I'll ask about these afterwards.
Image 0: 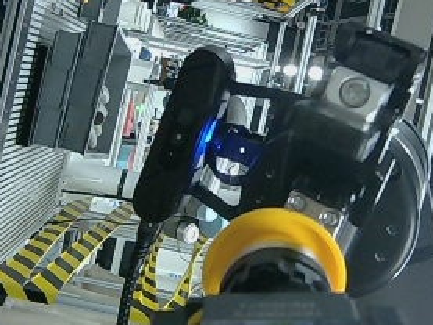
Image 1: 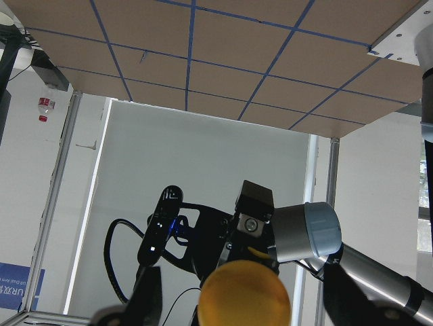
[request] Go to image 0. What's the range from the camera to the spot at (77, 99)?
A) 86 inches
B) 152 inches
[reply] A)
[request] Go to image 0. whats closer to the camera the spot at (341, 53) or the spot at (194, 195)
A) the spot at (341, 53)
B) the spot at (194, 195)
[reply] A)
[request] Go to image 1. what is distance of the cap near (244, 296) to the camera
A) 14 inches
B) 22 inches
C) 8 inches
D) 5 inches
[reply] C)
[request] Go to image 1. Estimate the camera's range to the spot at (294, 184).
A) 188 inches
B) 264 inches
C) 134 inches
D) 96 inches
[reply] D)
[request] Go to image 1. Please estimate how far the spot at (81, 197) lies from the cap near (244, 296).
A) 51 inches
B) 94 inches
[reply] B)
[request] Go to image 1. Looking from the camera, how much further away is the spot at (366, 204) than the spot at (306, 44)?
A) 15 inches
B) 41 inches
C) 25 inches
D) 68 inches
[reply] D)
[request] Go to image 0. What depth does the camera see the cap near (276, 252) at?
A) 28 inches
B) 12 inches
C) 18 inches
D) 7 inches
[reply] D)
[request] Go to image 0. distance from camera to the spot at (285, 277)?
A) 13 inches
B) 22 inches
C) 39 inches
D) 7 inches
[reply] D)
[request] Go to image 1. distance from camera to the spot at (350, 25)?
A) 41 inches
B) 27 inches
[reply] B)
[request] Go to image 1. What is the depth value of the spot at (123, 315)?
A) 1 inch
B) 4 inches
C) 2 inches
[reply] B)
